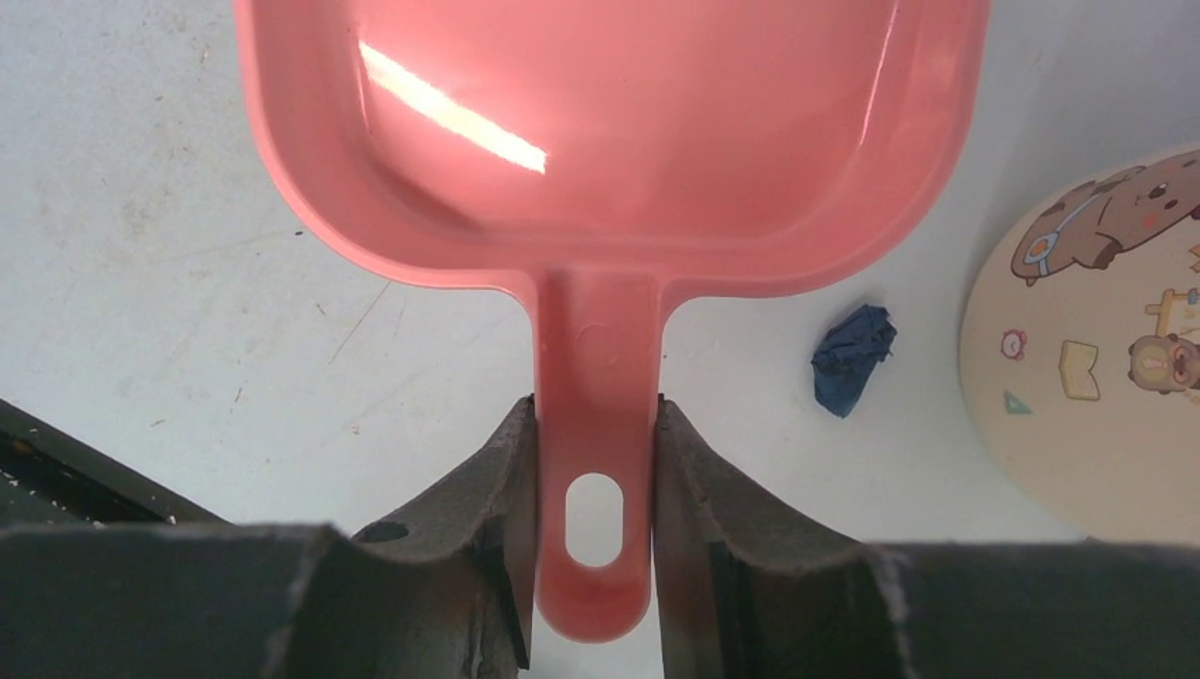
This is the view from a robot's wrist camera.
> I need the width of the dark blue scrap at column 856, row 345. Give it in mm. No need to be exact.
31
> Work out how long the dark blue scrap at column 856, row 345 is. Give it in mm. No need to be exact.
64
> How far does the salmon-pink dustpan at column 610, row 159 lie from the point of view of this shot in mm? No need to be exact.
142
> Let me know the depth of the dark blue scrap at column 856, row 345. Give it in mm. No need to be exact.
326
